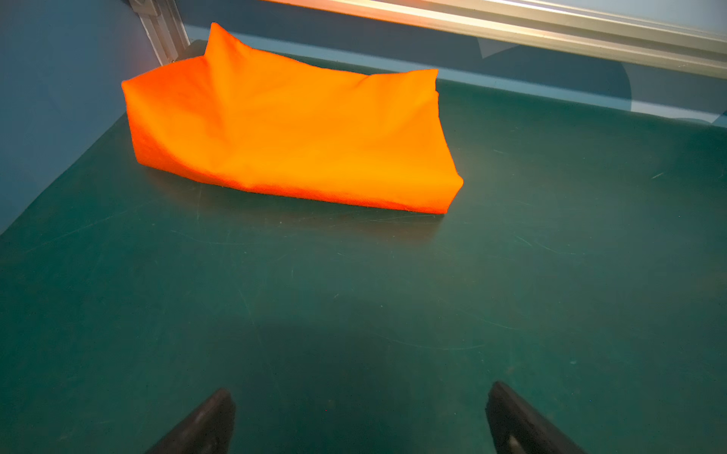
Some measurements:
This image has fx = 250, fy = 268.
Question: Report fingertip-to-cloth at (243, 118) range. (Unit: centimetres) Answer in JSON.
Answer: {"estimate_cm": 21.9}

